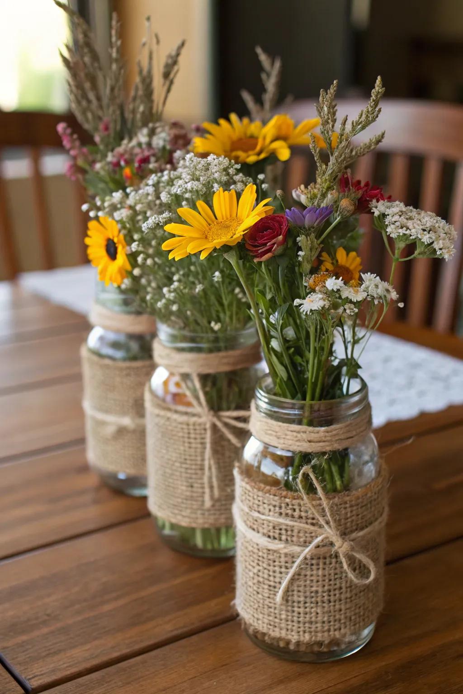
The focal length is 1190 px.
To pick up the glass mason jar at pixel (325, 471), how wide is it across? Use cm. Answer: 8 centimetres
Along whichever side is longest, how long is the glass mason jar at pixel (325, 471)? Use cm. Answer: 16 centimetres
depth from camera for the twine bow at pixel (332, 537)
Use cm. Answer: 71 centimetres
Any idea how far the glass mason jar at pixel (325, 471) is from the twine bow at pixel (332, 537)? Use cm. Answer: 4 centimetres
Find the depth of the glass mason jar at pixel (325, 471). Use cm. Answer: 72 centimetres
